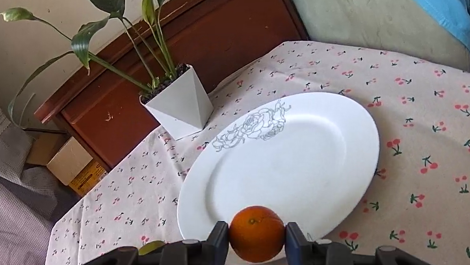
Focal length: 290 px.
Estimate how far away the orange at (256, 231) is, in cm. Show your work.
Physical size ≈ 2.7 cm
Opposite edges: (256, 205), (256, 263)
Size in the image = 263 - 205 = 58 px
Distance = focal length · physical size / size in the image = 290 · 2.7 / 58 = 13.5 cm
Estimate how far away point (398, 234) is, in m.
0.176
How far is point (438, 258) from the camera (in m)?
0.150
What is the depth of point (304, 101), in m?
0.314
